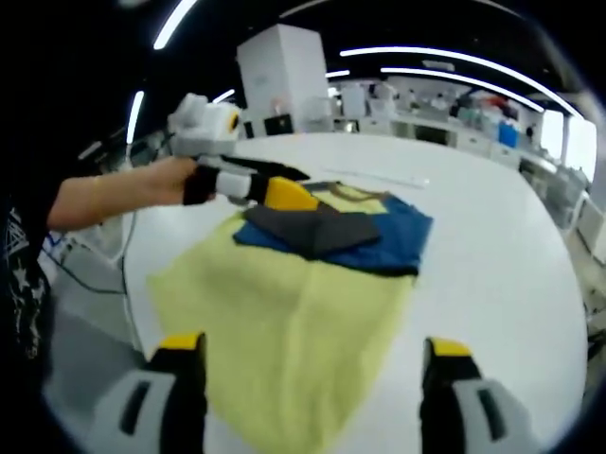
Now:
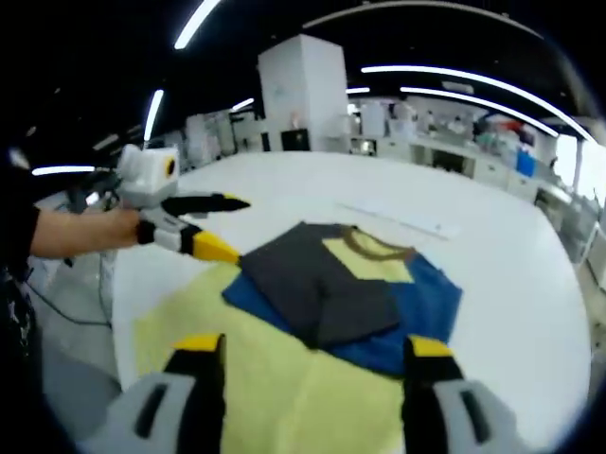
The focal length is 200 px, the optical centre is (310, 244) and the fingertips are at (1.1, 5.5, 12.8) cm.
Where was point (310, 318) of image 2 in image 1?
[306, 239]
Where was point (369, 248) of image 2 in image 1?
[351, 194]
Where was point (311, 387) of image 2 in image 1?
[312, 287]
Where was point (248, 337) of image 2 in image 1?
[255, 263]
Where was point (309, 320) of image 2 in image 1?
[305, 240]
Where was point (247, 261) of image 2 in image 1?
[251, 212]
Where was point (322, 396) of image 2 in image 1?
[322, 292]
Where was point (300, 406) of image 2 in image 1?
[304, 302]
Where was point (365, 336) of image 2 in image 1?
[353, 246]
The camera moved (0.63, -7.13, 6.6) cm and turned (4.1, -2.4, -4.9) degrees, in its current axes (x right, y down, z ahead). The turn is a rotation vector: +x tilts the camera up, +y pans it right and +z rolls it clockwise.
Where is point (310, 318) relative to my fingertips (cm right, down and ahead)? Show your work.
Match in image 1: (306, 239)
Lens distortion: small
With the camera's turn undone = (306, 239) rotated by (-4.1, 2.4, 4.9) degrees = (314, 253)
Parallax in y = 253 - 318 = -65 px
Pixels from centre = 253 - 244 = 9 px
Depth = (focal length * move down - pixels from centre * move ahead) / parallax = (200 * (-7.13) - 9 * 6.6) / (-65) = (-1426 - 59.4) / (-65) = -1485.4 / (-65) = 22.9 cm
Right of the camera ~ 0.0 cm
Down from the camera ~ 8.9 cm
From the fingertips = (right, down, depth) - fingertips = (0.0, 8.9, 22.9) - (1.1, 5.5, 12.8) = (-1.1, 3.4, 10.1) cm
Would closing now pinch that exact spot? no
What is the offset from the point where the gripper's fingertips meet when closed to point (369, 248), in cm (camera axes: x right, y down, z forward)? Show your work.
Match in image 1: (351, 194)
Lens distortion: too large to triangulate
Depth by eye ~ 32.1 cm
Right of the camera ~ 9.8 cm
Down from the camera ~ 0.7 cm
From the fingertips = (right, down, depth) - fingertips = (9.8, 0.7, 32.1) - (1.1, 5.5, 12.8) = (8.7, -4.8, 19.3) cm
Would closing now pinch that exact spot? no
